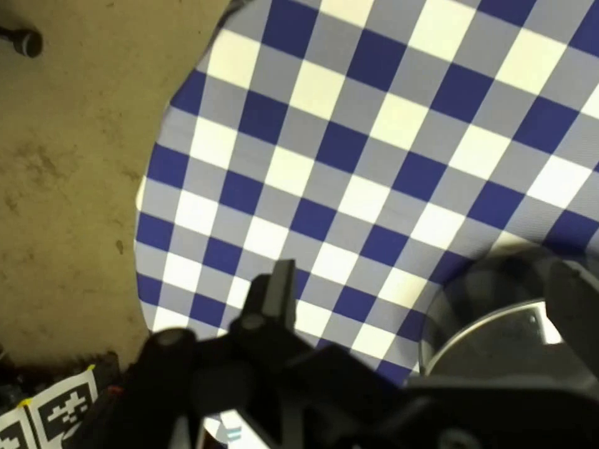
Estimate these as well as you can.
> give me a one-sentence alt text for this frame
A wrist-camera view looking down at a blue and white checked cloth, with dark gripper parts along the bottom edge.
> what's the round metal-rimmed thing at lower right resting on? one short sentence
It's resting on the checked cloth.
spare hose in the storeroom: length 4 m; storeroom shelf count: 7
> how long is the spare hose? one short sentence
The spare hose is 4 m long.
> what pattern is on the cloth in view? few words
blue and white checks
> Depth reading at the spot at (501, 350)? Use a full sentence.
Along the camera's viewing axis, the spot at (501, 350) is 38.3 centimetres out.
